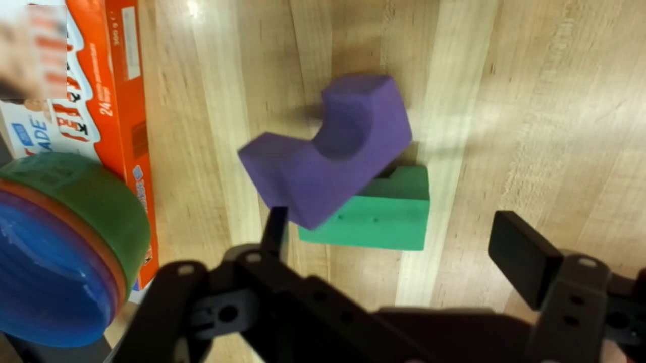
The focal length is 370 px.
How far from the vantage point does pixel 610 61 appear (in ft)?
0.584

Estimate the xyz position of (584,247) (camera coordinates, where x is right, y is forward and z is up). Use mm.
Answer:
(166, 236, -42)

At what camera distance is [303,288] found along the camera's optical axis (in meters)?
0.092

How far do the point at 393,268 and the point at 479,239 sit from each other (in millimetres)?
65

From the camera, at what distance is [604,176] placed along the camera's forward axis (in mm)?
208

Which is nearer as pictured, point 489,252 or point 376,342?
point 376,342

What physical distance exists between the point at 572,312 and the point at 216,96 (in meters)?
0.207

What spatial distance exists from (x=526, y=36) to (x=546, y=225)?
11.9 cm

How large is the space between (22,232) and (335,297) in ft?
0.847

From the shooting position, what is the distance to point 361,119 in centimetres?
17.7

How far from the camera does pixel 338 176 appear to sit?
0.167 m

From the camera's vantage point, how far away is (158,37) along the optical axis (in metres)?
0.216

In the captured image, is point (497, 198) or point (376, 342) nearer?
point (376, 342)

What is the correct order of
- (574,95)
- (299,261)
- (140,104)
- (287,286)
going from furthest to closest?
(299,261)
(140,104)
(574,95)
(287,286)

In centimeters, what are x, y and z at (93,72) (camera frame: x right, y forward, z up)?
(-12.6, 20.3, 6.0)

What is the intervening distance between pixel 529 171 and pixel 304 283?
0.578ft

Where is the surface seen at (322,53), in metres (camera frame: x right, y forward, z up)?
(-0.001, 0.202, 0.070)

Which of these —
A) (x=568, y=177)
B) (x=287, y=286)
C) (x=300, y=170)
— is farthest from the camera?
(x=568, y=177)

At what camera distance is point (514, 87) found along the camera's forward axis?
0.632 feet

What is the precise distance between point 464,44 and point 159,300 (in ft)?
0.577

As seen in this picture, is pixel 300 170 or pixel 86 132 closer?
pixel 300 170

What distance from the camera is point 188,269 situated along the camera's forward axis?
0.104m

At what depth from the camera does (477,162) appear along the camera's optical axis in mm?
218
